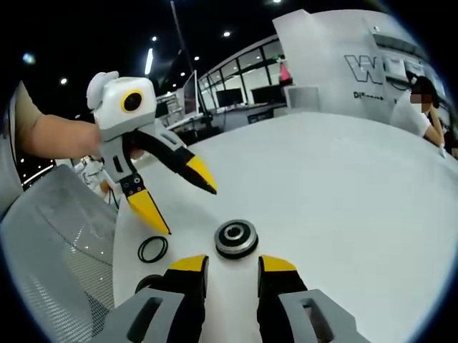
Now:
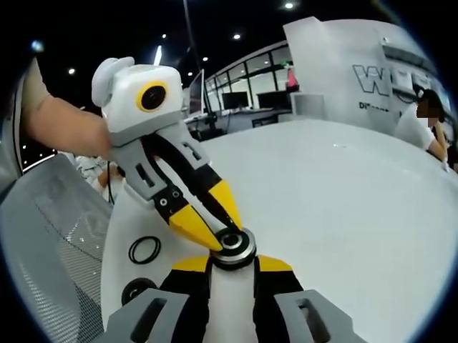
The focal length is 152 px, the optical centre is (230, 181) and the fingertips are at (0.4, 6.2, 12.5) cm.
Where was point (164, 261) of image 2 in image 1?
[172, 258]
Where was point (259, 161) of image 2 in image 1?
[255, 157]
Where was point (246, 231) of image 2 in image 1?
[247, 222]
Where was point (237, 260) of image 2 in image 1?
[240, 249]
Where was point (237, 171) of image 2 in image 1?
[235, 168]
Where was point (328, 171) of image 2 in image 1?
[323, 163]
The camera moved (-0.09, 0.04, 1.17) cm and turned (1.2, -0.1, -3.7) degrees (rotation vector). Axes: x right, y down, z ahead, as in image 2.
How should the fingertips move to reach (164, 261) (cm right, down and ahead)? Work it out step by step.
Same point in image 1: (172, 258)
Lens distortion: too large to triangulate
Depth ≈ 13.3 cm
Right of the camera ≈ -6.9 cm
Down from the camera ≈ 8.5 cm
Offset = (right, down, depth) − fingertips = (-6.9, 8.5, 13.3) − (0.4, 6.2, 12.5) = (-7.3, 2.3, 0.8) cm
Between the fingers? no
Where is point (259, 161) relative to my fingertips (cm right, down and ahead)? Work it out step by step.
Same point in image 1: (255, 157)
Lens distortion: small
Corrected for the turn = (255, 157) rotated by (-1.2, 0.1, 3.7) degrees = (257, 162)
Parallax in x = 257 − 259 = -2 px, too small to triangulate
Depth ≈ 32.8 cm
Right of the camera = (x − centre x) × depth ÷ focal length = (259 − 230) × 32.8 ÷ 152 = 6.3 cm
Down from the camera = (y − centre y) × depth ÷ focal length = (161 − 181) × 32.8 ÷ 152 = -4.3 cm
Offset = (right, down, depth) − fingertips = (6.3, -4.3, 32.8) − (0.4, 6.2, 12.5) = (5.9, -10.5, 20.3) cm
Between the fingers? no
